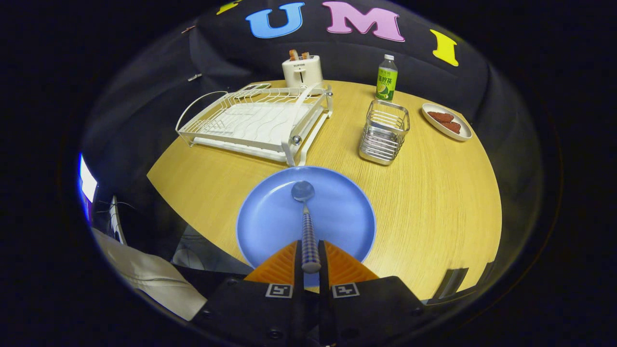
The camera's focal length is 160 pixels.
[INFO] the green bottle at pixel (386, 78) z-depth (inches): 13.6
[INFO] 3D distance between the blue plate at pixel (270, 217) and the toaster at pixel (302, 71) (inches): 18.3
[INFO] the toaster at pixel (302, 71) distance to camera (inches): 14.5
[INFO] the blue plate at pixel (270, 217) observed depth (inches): 9.2
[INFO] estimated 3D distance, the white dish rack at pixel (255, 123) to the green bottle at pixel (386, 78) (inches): 16.8
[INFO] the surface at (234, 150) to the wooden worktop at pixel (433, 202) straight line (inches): 16.7
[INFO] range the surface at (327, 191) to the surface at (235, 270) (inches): 43.6
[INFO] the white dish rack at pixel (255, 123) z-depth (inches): 15.7
